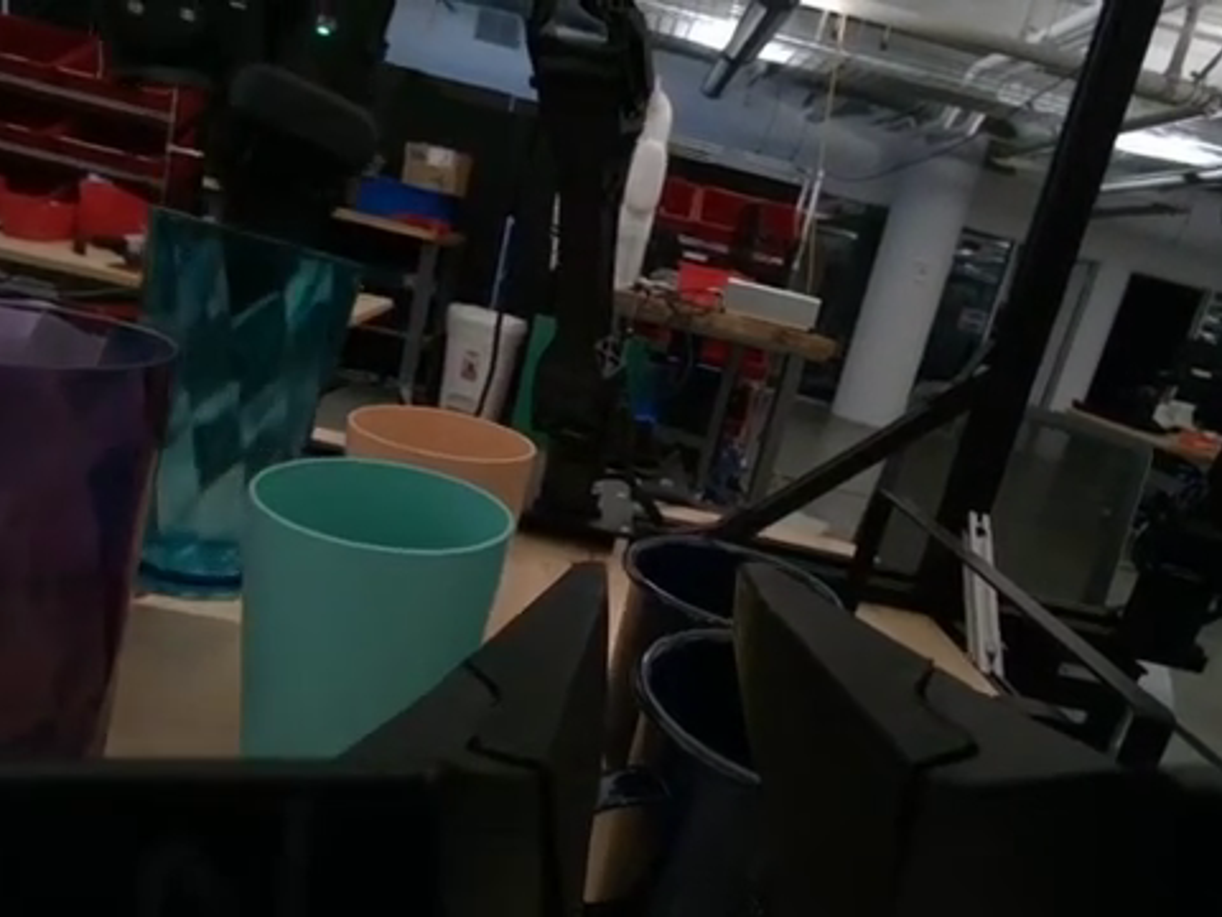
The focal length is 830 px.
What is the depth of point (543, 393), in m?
0.730
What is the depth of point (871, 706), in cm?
6.7
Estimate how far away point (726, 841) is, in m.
0.235
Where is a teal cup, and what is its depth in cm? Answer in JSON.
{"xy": [360, 638], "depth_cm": 22.2}
